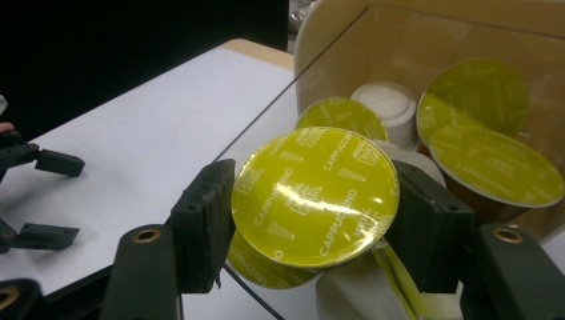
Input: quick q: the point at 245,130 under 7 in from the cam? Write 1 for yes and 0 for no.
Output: 0
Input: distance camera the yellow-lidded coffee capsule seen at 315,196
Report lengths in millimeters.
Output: 86 mm
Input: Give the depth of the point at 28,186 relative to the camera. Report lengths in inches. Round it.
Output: 12 in
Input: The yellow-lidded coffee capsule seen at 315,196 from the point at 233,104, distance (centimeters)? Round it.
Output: 34 cm
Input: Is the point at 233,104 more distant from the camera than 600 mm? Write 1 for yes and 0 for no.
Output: 0
